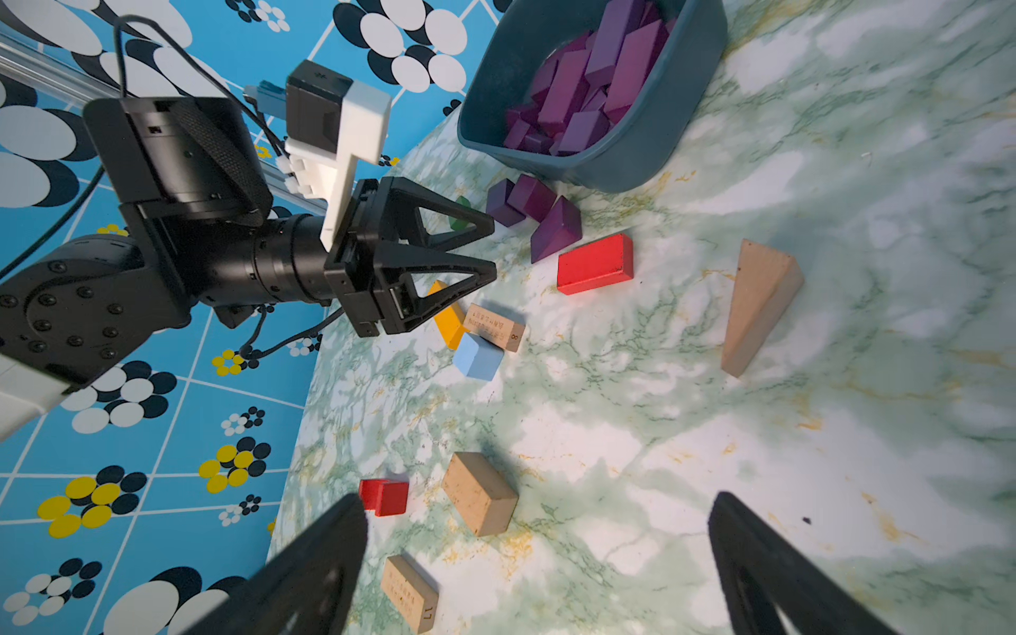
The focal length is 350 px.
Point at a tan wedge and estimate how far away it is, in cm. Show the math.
Pixel: (762, 302)
Opposite edges: (752, 359), (775, 249)
Span in the image = sqrt((775 - 752)^2 + (359 - 249)^2) = 112 px
True span ≈ 5.4 cm
Depth = focal length * true span / span in the image = 350 * 5.4 / 112 = 16.9 cm
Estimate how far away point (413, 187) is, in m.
0.277
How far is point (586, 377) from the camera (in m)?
0.259
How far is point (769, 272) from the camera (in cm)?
17.0
